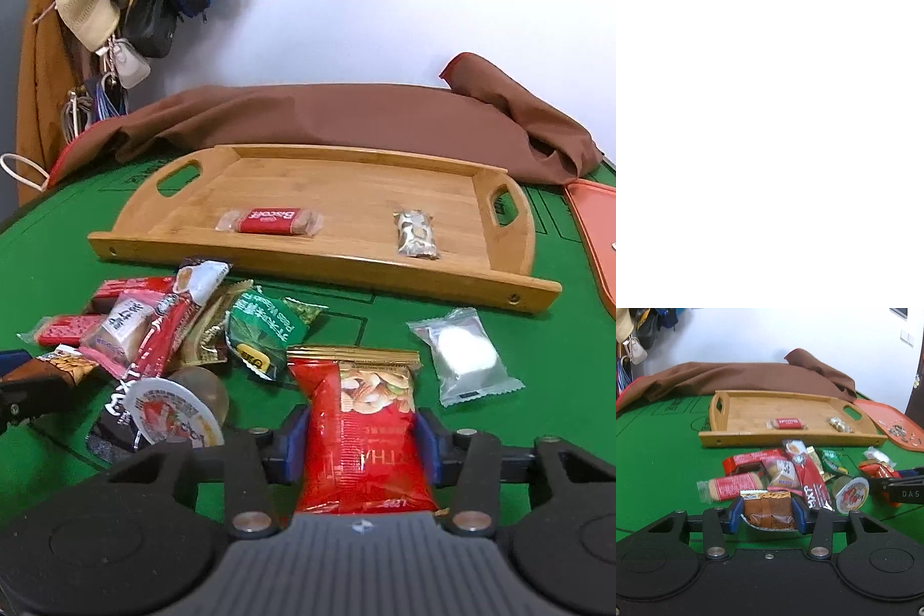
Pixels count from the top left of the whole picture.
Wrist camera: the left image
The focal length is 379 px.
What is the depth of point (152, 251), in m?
0.262
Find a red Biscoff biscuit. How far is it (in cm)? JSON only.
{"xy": [271, 221], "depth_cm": 29.1}
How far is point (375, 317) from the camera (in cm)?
23.8
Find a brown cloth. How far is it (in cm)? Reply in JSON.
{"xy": [343, 116], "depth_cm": 46.9}
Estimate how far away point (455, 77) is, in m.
0.627
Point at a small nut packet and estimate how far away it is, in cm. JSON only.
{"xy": [416, 235], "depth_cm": 26.8}
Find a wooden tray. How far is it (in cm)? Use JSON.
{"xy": [277, 253], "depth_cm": 24.5}
